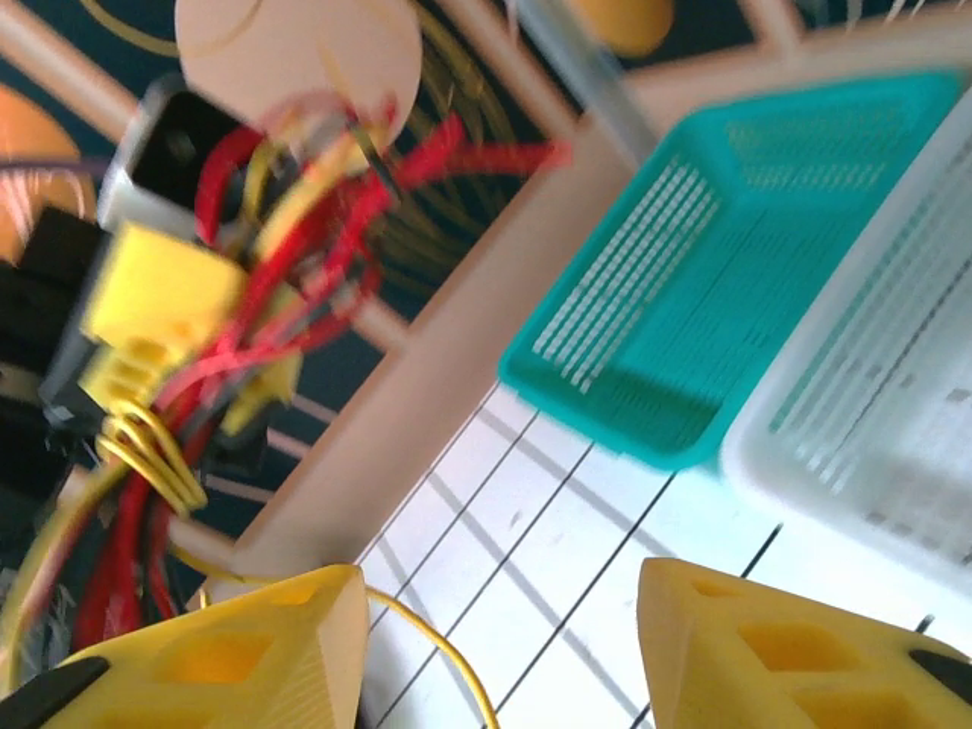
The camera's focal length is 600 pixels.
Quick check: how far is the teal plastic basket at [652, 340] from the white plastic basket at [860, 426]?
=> 236 millimeters.
